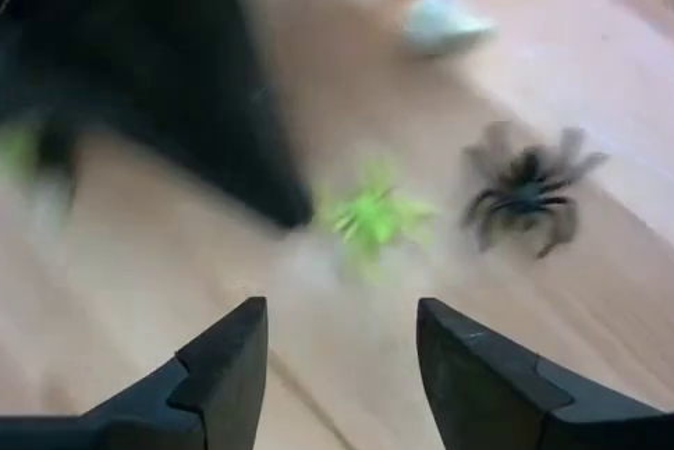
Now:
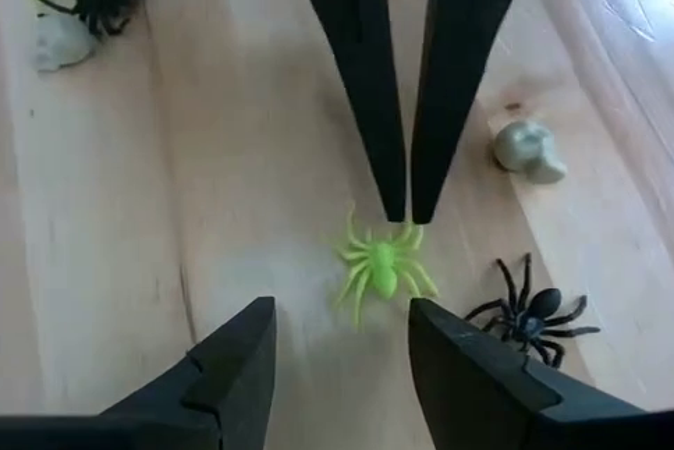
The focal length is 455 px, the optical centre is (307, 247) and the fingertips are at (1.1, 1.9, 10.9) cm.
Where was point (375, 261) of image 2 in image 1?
[361, 217]
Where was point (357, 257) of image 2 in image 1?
[346, 222]
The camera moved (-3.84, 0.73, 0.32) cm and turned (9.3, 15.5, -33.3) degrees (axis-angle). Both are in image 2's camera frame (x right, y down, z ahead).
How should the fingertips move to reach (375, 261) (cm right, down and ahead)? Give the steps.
In image 1: (361, 217)
Lens distortion: small
Corrected for the turn = (361, 217) rotated by (-9.3, -15.5, 33.3) degrees = (230, 287)
Shift in x = 230 − 375 = -145 px
Pixels from centre = 230 − 307 = -77 px
Depth = (focal length × move right − pixels from centre × move ahead) ÷ shift = (455 × (-3.84) − (-77) × 0.32) ÷ (-145) = (-1747.2 − (-24.64)) ÷ (-145) = -1722.56 ÷ (-145) = 11.9 cm
Right of the camera = (x − centre x) × depth ÷ focal length = (375 − 307) × 11.9 ÷ 455 = 1.8 cm
Down from the camera = (y − centre y) × depth ÷ focal length = (261 − 247) × 11.9 ÷ 455 = 0.4 cm
From the fingertips = (right, down, depth) − fingertips = (1.8, 0.4, 11.9) − (1.1, 1.9, 10.9) = (0.7, -1.5, 1.0) cm
Would closing now pinch that exact spot? maybe
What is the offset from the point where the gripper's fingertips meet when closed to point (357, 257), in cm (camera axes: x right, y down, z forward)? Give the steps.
In image 1: (346, 222)
Lens distortion: small
Corrected for the turn = (346, 222) rotated by (-9.3, -15.5, 33.3) degrees = (215, 283)
Shift in x = 215 − 357 = -142 px
Pixels from centre = 215 − 307 = -92 px
Depth = (focal length × move right − pixels from centre × move ahead) ÷ shift = (455 × (-3.84) − (-92) × 0.32) ÷ (-142) = (-1747.2 − (-29.44)) ÷ (-142) = -1717.76 ÷ (-142) = 12.1 cm
Right of the camera = (x − centre x) × depth ÷ focal length = (357 − 307) × 12.1 ÷ 455 = 1.3 cm
Down from the camera = (y − centre y) × depth ÷ focal length = (257 − 247) × 12.1 ÷ 455 = 0.3 cm
From the fingertips = (right, down, depth) − fingertips = (1.3, 0.3, 12.1) − (1.1, 1.9, 10.9) = (0.2, -1.6, 1.2) cm
Would closing now pinch that exact spot? no
